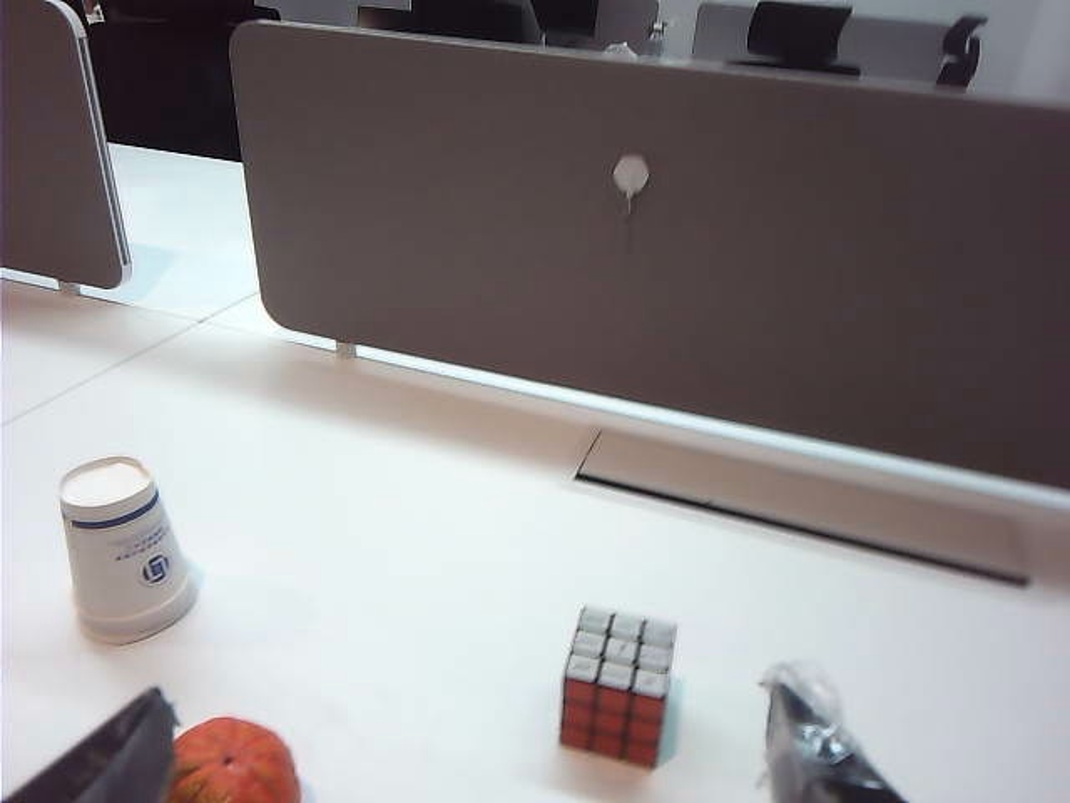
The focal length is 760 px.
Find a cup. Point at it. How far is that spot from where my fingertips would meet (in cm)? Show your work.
Where the fingertips would meet: pixel (473, 695), depth ≈ 9.6 cm
Cup: pixel (136, 586), depth ≈ 48.5 cm
Forward = object depth - fingertip depth = 48.5 - 9.6 = 38.9 cm
Right of the fingertips ≈ -25.0 cm
Down from the fingertips ≈ 8.2 cm
Straight-line distance = √(forward² + right² + down²) = √(38.9² + (-25.0)² + 8.2²) = 47.0 cm
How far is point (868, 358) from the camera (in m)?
0.681
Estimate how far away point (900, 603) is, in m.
0.578
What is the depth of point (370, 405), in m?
0.787
